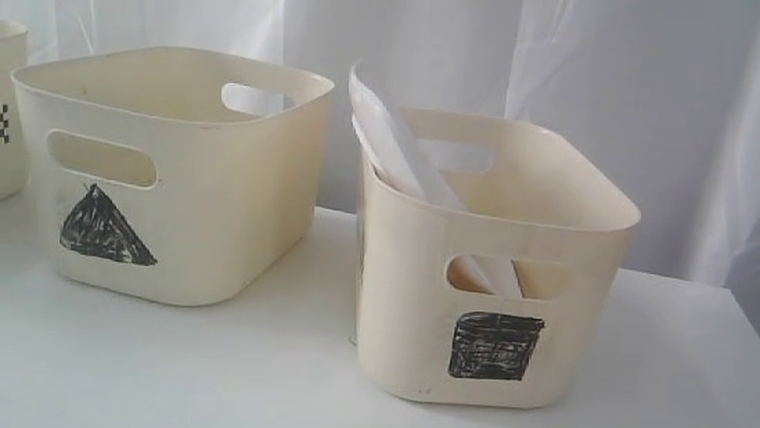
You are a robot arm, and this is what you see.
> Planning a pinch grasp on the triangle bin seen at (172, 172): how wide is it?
Approximately 24.2 cm
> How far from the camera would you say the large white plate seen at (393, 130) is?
Approximately 38.4 cm
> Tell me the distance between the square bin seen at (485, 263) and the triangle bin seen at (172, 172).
Approximately 21.6 cm
